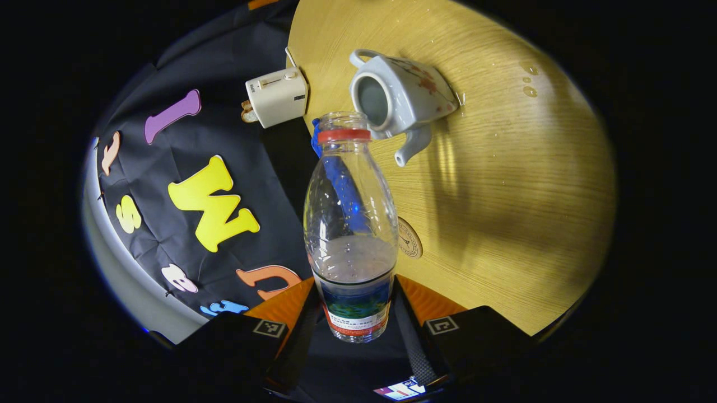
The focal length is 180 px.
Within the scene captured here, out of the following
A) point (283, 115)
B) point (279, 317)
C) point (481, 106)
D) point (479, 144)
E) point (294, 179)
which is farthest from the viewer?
point (294, 179)

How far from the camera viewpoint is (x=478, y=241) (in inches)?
6.57

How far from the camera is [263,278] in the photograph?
2.064 ft

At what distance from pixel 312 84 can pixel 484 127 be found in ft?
1.495

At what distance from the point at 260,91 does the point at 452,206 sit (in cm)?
48.3

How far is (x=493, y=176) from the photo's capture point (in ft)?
0.397

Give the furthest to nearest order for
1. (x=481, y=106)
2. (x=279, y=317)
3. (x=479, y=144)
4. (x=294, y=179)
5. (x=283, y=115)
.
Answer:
(x=294, y=179) > (x=283, y=115) > (x=479, y=144) > (x=481, y=106) > (x=279, y=317)

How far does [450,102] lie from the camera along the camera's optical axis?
0.101m

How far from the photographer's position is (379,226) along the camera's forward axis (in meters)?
0.090

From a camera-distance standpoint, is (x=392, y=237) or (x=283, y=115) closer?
(x=392, y=237)

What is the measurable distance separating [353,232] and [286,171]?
0.557 meters

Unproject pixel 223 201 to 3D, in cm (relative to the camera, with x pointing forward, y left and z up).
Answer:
(51.0, 48.6, 0.8)

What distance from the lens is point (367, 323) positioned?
0.324 feet

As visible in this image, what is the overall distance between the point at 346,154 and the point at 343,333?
5.77 inches

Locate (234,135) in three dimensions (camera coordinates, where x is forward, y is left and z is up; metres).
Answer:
(0.463, 0.426, 0.268)

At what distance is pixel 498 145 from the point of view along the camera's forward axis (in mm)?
102

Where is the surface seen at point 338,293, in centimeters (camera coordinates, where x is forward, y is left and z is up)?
(9.0, 1.1, -5.9)

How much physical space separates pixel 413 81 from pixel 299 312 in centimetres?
17.2

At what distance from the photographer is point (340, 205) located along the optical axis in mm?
85

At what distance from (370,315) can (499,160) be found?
167 mm

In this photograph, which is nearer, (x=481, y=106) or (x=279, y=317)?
(x=279, y=317)

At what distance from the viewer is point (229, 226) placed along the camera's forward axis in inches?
21.12

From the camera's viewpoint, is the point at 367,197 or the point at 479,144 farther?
the point at 479,144
